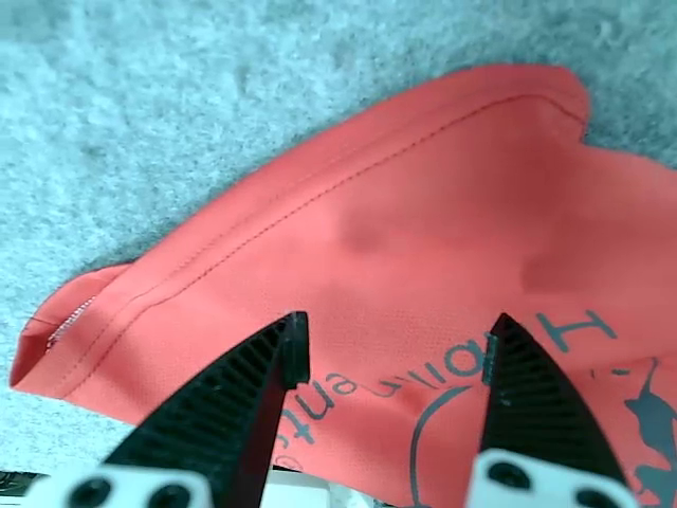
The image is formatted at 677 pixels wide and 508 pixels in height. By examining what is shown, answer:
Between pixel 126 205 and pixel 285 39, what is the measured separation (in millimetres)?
77

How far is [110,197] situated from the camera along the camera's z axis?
0.157 metres

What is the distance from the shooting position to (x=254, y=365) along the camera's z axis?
111 millimetres

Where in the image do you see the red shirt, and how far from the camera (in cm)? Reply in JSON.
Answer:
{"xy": [423, 222], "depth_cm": 14.1}

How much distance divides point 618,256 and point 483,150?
0.170ft

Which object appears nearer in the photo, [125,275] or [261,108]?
[261,108]

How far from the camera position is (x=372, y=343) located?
16.7 centimetres

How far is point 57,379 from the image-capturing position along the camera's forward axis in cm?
18.3

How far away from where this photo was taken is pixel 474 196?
13.4cm

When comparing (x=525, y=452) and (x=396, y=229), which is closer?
(x=525, y=452)

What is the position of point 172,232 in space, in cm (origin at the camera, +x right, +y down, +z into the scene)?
(-5.0, -0.6, 15.8)

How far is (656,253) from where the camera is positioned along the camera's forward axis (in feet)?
0.444

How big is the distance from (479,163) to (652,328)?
0.250 feet

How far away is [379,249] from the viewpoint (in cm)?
14.9

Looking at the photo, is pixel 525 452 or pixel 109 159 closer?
pixel 525 452

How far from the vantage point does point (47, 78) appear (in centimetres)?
13.1

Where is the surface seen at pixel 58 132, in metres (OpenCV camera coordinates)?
(-0.079, -0.034, 0.142)
